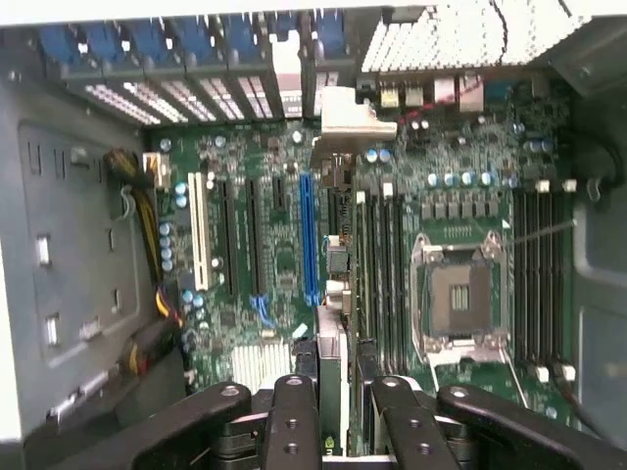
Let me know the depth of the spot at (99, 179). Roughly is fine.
23 centimeters

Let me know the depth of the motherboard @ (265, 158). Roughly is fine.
29 centimeters

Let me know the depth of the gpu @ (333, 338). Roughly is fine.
14 centimeters

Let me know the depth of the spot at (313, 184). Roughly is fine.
29 centimeters

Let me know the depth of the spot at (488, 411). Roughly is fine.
9 centimeters

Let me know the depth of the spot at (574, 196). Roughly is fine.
30 centimeters

